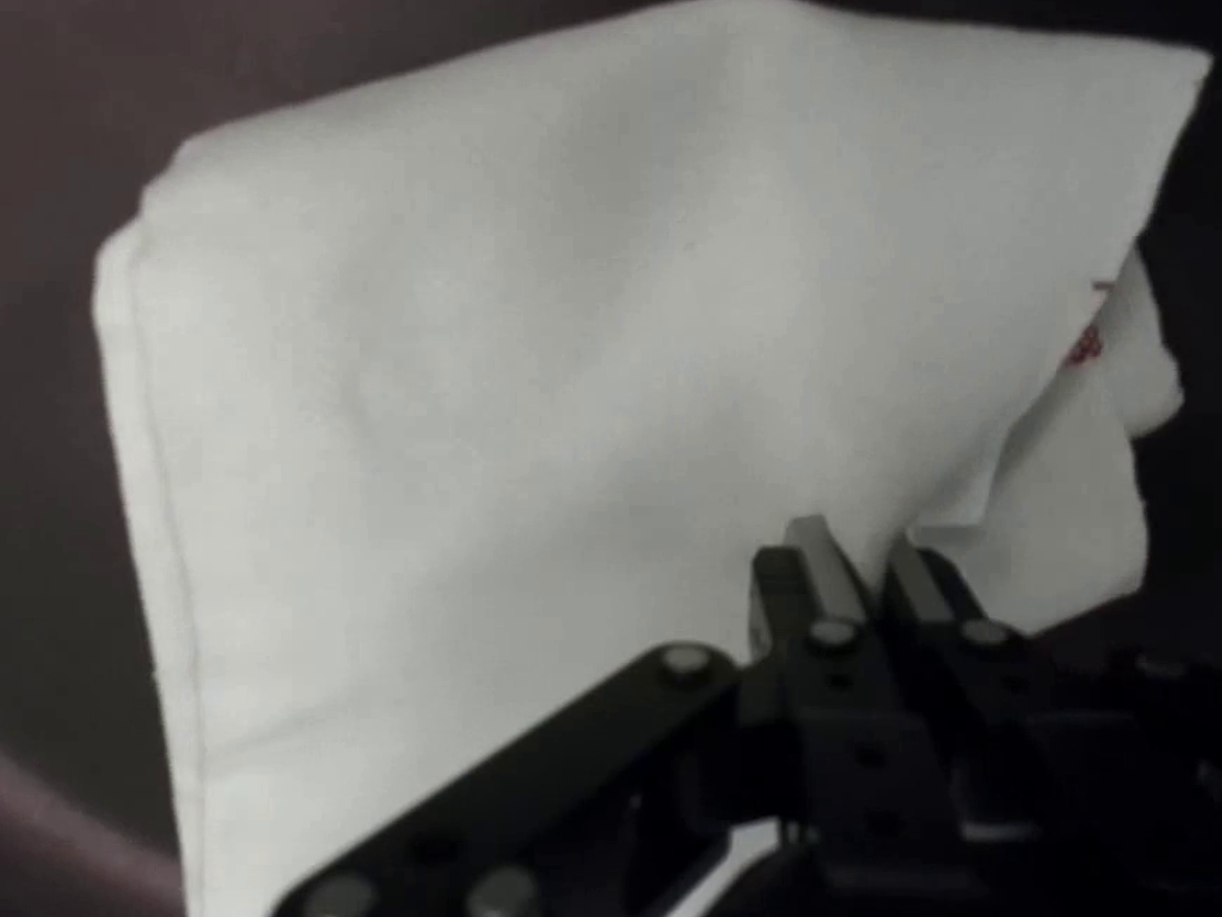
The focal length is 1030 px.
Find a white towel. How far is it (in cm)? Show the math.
Pixel: (629, 291)
Endpoints: (140, 578), (1098, 304)
Size in the image = √((1098 - 140)² + (578 - 304)²) = 996 px
Actual size ≈ 17.3 cm
Depth = focal length · actual size / size in the image = 1030 · 17.3 / 996 = 17.9 cm
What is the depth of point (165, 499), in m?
0.181
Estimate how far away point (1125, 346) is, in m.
0.180
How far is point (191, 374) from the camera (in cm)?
17.4
